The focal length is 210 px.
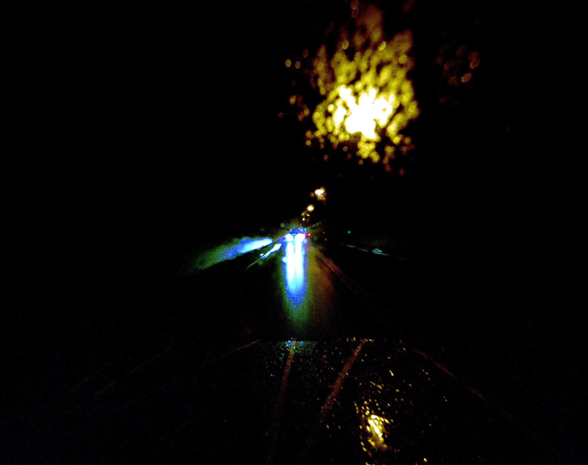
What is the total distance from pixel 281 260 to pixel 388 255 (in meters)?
6.32

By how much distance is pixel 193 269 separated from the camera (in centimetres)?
701

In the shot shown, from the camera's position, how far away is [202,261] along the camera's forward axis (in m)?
7.82

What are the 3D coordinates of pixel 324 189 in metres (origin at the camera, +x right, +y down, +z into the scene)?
(2.37, -3.63, 16.59)

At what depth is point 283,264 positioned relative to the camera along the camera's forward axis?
11.1 meters

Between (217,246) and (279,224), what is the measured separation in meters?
33.2

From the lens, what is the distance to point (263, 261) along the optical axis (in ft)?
40.6

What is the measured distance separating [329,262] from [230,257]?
526 cm

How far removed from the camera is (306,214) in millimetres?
38669

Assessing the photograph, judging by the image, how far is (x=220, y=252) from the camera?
32.1ft

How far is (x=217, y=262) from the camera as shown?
9.13m

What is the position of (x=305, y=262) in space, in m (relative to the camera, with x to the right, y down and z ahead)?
(0.57, 1.52, 11.48)

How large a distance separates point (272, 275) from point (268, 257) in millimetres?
5882

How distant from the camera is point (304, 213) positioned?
3663 centimetres

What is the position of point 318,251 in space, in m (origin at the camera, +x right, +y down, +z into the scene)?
(1.86, 1.39, 16.81)

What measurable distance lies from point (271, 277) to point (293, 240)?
26.7 meters

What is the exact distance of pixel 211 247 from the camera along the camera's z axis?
347 inches
